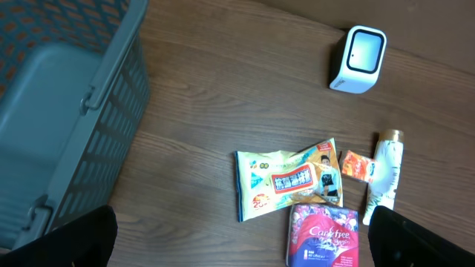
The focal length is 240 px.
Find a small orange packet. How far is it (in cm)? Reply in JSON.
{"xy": [360, 166], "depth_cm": 51.5}
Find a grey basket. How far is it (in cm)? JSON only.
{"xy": [75, 80], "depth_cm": 46.1}
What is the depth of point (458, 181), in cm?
57.5
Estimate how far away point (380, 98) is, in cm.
58.2
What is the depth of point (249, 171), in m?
0.475
